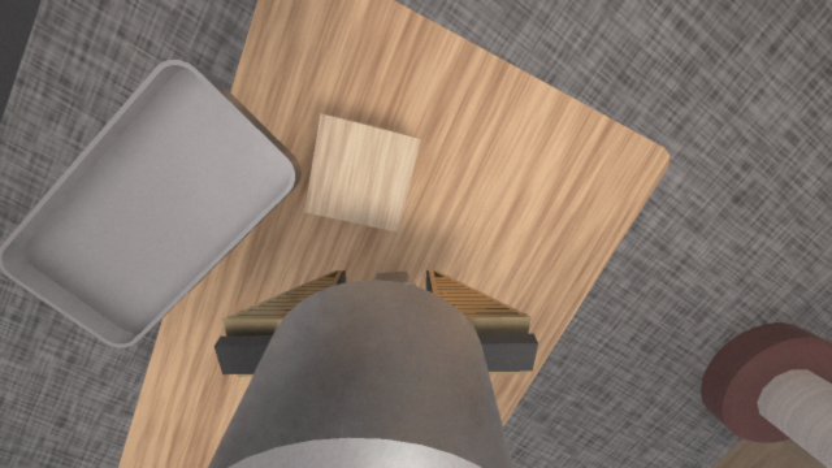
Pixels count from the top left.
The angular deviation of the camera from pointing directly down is 18 degrees.
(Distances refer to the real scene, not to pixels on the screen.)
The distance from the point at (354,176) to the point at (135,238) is 14.0 cm.
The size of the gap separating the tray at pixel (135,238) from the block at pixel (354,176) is 1.3 cm.
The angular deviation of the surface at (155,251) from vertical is 90 degrees.
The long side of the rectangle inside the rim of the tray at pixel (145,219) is 14.9 cm.
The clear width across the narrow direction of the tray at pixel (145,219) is 7.6 cm.
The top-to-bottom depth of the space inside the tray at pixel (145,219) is 1.2 cm.
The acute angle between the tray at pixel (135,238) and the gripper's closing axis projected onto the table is 43 degrees.
